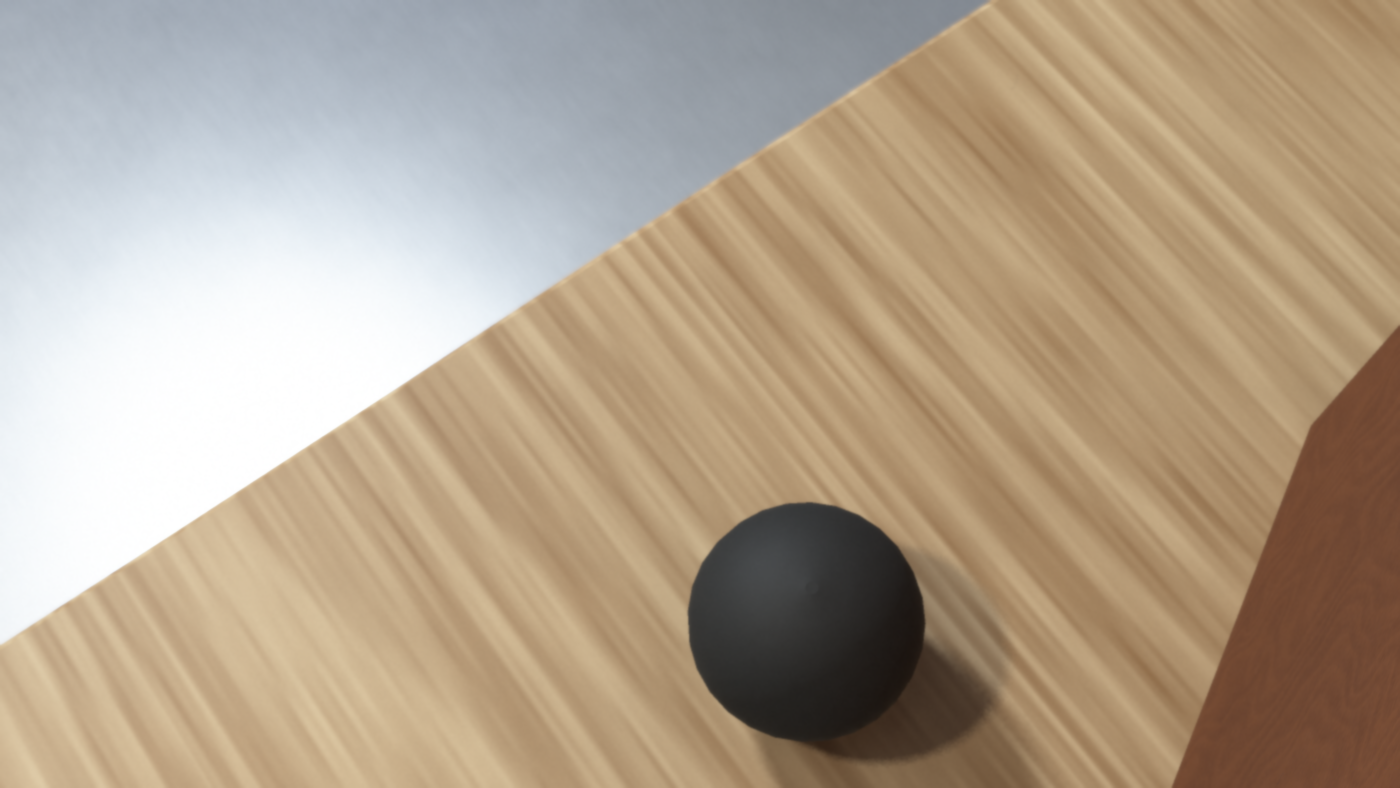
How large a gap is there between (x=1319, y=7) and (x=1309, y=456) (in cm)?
11.5

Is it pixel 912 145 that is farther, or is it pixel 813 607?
pixel 912 145

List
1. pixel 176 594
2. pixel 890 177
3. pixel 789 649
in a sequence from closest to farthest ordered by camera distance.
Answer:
pixel 789 649
pixel 176 594
pixel 890 177

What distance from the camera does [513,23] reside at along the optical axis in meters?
1.231

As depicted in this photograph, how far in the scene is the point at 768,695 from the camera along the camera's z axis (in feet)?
0.948

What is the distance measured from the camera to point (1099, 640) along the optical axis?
0.326m

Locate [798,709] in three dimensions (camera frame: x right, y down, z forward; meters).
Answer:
(0.017, 0.054, 0.289)

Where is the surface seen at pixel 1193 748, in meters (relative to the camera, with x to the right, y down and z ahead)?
(0.091, 0.065, 0.311)

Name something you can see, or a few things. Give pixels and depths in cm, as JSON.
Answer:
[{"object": "ball", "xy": [806, 622], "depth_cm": 28.5}]

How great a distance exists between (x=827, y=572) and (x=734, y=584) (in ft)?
0.054

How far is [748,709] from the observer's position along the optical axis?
0.964 ft

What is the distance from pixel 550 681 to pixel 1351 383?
162 mm

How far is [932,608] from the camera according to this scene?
1.080 feet

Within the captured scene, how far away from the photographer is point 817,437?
0.343 m

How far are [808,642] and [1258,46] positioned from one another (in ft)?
0.607

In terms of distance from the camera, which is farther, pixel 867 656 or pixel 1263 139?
pixel 1263 139

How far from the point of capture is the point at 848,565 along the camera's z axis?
0.290 meters

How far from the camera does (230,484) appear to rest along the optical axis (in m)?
1.096
